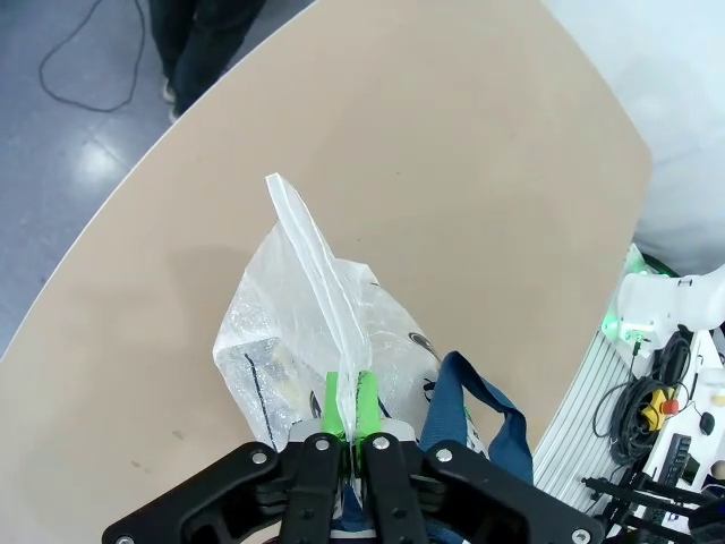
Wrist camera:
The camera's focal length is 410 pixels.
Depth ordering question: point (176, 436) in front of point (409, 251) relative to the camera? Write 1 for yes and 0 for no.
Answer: 1
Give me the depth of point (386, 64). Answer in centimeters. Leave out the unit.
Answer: 42.5
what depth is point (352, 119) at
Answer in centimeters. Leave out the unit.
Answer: 40.9
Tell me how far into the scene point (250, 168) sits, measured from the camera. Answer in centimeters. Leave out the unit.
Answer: 37.0
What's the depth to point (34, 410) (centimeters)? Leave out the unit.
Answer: 28.4
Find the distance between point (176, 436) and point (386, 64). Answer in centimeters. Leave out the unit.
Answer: 45.1
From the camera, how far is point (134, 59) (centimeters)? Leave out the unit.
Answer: 107.4
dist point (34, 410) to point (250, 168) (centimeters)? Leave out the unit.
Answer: 31.9
